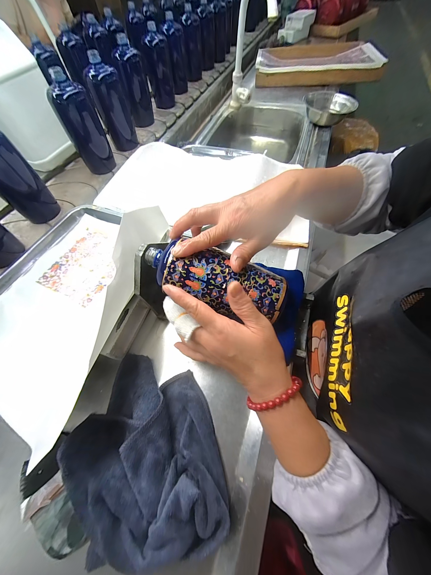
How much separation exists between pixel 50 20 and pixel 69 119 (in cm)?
153.0

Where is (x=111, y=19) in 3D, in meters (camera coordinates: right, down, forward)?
(-0.424, -1.090, 0.801)

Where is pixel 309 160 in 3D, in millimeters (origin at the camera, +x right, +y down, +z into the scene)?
(267, -361, 560)

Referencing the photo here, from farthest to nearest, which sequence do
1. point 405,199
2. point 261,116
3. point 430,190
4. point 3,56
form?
point 261,116, point 3,56, point 405,199, point 430,190

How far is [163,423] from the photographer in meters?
0.248

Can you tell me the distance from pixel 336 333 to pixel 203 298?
171 millimetres

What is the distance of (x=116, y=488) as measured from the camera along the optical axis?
224 mm

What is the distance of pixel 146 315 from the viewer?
1.141 feet

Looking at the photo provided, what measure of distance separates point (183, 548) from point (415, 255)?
1.163 feet

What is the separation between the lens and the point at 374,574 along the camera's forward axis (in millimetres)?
160

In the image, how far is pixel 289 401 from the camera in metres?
0.194

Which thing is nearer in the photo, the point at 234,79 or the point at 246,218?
the point at 246,218

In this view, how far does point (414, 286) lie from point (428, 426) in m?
0.100

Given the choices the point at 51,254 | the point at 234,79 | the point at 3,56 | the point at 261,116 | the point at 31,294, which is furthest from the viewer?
the point at 261,116

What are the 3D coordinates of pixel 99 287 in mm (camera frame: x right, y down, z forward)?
(-199, 1, 338)

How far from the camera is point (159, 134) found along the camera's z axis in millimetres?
634

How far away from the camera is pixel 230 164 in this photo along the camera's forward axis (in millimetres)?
582

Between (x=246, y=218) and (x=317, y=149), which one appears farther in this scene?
(x=317, y=149)

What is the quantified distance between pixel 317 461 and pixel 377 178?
0.332 m

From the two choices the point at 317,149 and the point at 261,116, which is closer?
the point at 317,149

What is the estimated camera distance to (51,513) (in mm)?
236

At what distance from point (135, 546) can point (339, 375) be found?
10.69 inches

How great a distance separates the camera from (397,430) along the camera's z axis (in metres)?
0.152
